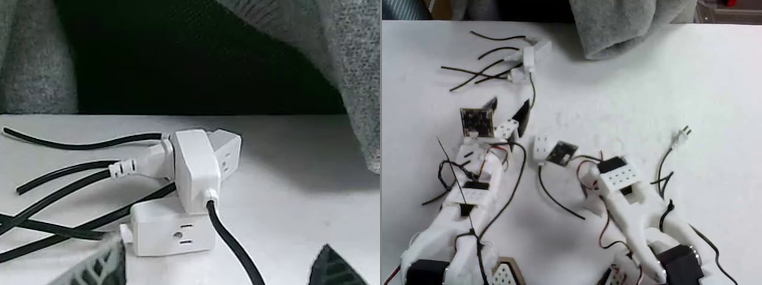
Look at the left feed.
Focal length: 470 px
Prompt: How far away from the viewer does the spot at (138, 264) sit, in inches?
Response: 10.3 inches.

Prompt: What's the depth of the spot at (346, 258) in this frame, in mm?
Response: 279 millimetres.

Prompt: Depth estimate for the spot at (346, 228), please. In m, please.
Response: 0.302 metres.

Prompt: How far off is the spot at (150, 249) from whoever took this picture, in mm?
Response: 262 millimetres.

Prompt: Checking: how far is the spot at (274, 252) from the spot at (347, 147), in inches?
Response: 5.8 inches.

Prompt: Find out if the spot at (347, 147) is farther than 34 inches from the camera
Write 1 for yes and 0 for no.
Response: 0

